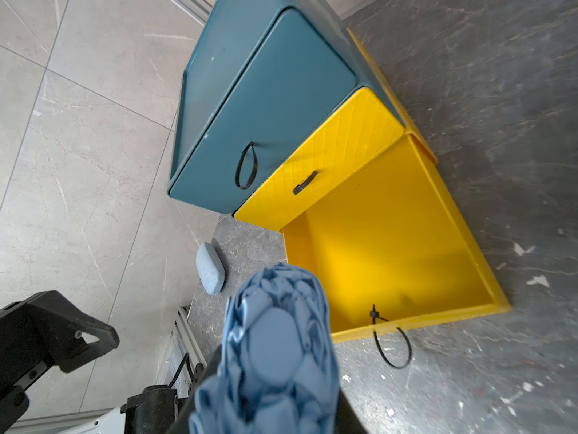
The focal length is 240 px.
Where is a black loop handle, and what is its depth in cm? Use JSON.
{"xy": [252, 178], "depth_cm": 19.2}
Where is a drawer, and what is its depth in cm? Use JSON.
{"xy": [295, 82], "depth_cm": 16.8}
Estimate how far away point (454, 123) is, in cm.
26.3
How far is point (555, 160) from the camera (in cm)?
19.7
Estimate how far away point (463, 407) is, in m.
0.202
